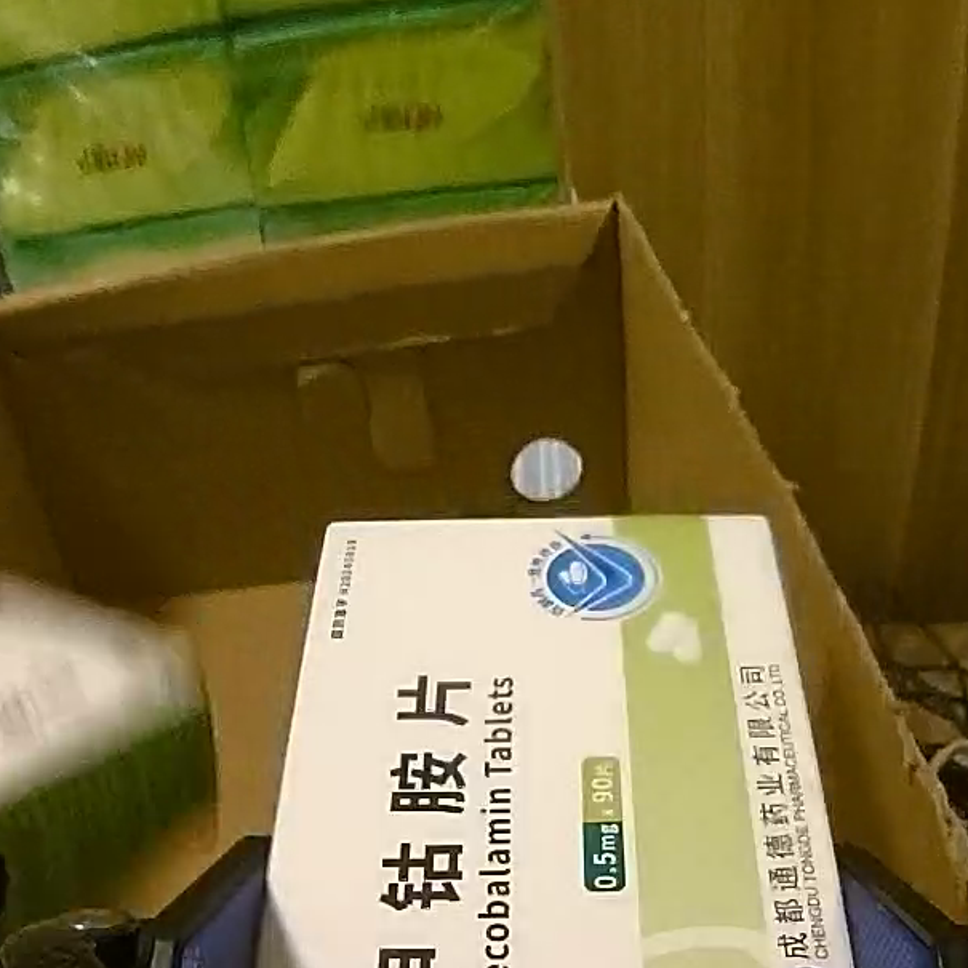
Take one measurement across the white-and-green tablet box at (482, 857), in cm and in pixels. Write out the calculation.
Real size ≈ 6.3 cm
Edge pixels: (272, 862), (832, 851)
Apparent size = √((832 - 272)² + (862 - 851)²) = 560 px
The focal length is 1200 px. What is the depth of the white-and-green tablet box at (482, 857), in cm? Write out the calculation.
Distance = focal length · real size / apparent size = 1200 · 6.3 / 560 = 13.5 cm
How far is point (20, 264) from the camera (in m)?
0.510
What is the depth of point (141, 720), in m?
0.179
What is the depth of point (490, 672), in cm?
14.9
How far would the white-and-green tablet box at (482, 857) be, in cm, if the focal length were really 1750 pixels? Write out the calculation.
Distance = focal length · real size / apparent size = 1750 · 6.3 / 560 = 19.7 cm
